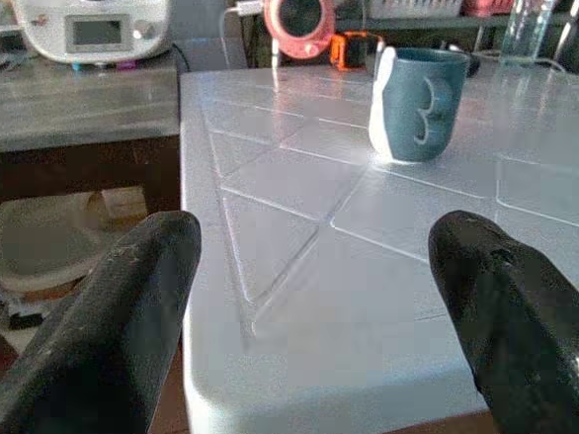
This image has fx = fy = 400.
Is the point at [298, 412] further away from the camera than the point at [407, 192]? Answer: no
Is the point at [376, 238] further away from the camera than the point at [244, 406]? Answer: yes
Is the point at [417, 398] further away from the camera than the point at [279, 59]? Answer: no
How much is the distance from the point at [279, 59] to the point at [298, 412]? Tell me briefly. Answer: About 75.1 cm.
